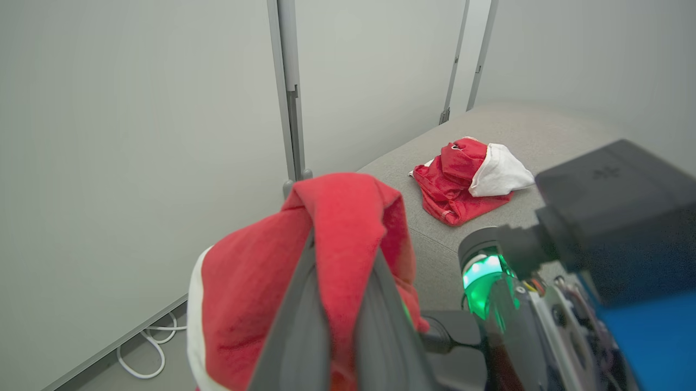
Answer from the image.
quick q: the surface at column 105, row 252 under 210 mm from the cam? Reply YES or NO.

NO

Say how much deeper the surface at column 527, row 194 sits than the surface at column 552, row 333. Reply in plain English.

392 mm farther.

Who is nearer to the camera, the surface at column 440, row 58 or the surface at column 430, row 221? Reply in plain English.

It's the surface at column 430, row 221.

